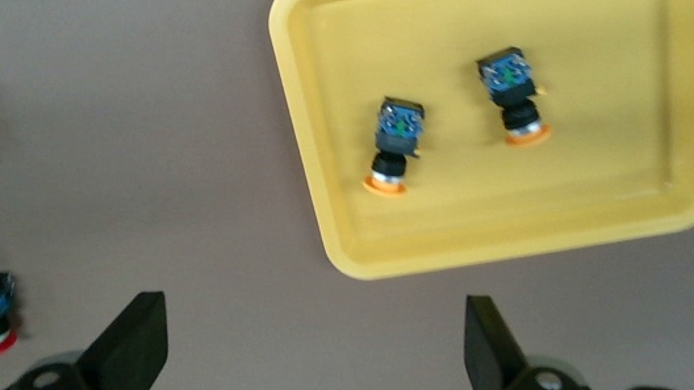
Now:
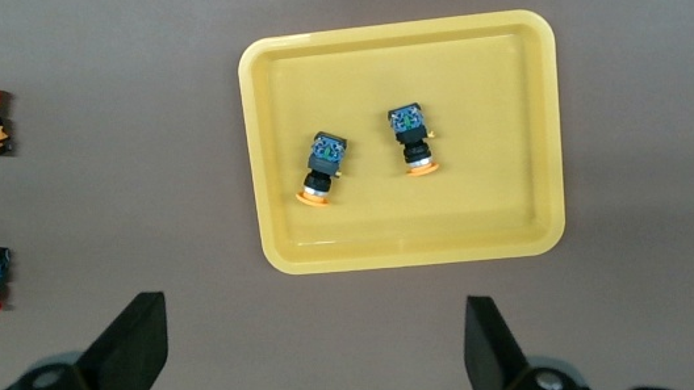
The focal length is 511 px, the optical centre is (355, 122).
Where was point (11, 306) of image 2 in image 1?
[28, 335]
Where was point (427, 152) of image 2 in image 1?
[535, 114]
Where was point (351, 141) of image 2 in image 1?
[428, 105]
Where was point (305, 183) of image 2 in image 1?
[373, 167]
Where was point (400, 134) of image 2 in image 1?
[499, 94]
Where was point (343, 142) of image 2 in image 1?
[420, 110]
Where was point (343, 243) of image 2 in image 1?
[425, 233]
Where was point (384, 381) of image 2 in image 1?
hidden
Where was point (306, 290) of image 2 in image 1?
[382, 291]
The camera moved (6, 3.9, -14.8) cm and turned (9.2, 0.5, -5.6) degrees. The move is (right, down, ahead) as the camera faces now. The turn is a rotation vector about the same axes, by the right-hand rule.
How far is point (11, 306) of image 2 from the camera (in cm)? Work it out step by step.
In image 1: (28, 335)
Lens distortion: small
With the camera's turn undone = (28, 335) rotated by (-9.2, -0.5, 5.6) degrees = (-30, 403)
Disparity in y = 403 - 306 = 97 px
Pixels from centre = 403 - 122 = 281 px
Depth = (focal length × move down - pixels from centre × move ahead) / disparity = (511 × 3.9 - 281 × (-14.8)) / 97 = (1992.9 - (-4158.8)) / 97 = 6151.7 / 97 = 63.4 cm
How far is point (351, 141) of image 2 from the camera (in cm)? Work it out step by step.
In image 1: (428, 105)
Lens distortion: small
With the camera's turn undone = (428, 105) rotated by (-9.2, -0.5, 5.6) degrees = (421, 194)
Disparity in x = 421 - 351 = 70 px
Pixels from centre = 421 - 355 = 66 px
Depth = (focal length × move right - pixels from centre × move ahead) / disparity = (511 × 6 - 66 × (-14.8)) / 70 = (3066 - (-976.8)) / 70 = 4042.8 / 70 = 57.8 cm
